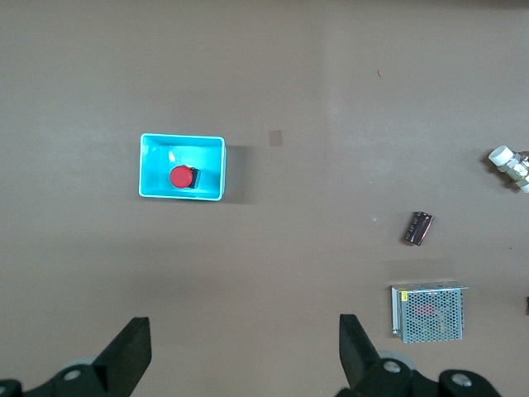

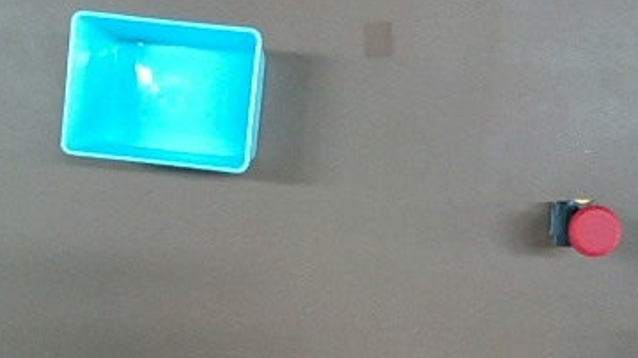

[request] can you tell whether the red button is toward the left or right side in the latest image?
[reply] Right
